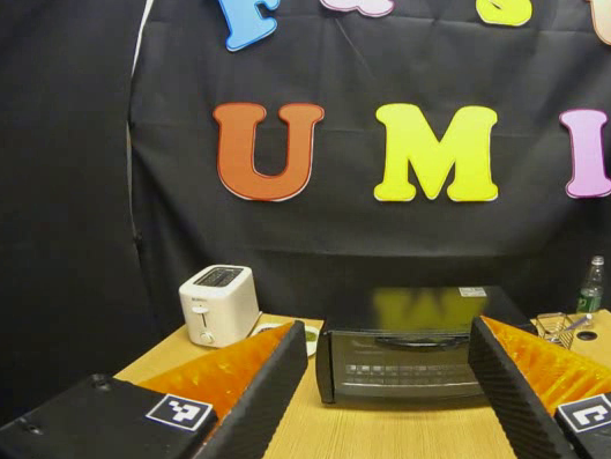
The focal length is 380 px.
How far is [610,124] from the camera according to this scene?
0.69m

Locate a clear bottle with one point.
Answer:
(589, 284)

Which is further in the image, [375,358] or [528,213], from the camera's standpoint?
[528,213]

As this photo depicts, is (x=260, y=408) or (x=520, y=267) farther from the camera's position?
(x=520, y=267)

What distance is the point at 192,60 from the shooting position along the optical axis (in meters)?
0.94

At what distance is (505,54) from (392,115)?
14.78 inches

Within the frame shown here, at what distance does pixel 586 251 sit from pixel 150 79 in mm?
1348

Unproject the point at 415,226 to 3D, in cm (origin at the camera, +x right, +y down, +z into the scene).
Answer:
(27.6, -0.7, 90.8)

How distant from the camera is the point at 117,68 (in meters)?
0.84

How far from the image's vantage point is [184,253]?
3.431 feet

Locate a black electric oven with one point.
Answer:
[401,360]

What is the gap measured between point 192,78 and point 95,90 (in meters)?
0.29

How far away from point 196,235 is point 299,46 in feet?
2.13

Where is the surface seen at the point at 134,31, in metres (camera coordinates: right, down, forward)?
(-0.540, -0.591, 0.846)

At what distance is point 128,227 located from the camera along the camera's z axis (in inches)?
38.40

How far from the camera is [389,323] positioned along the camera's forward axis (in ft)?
1.67

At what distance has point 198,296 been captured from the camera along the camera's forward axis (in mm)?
705

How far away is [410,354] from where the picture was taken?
0.49 m

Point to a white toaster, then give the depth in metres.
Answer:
[216,305], 0.709 metres
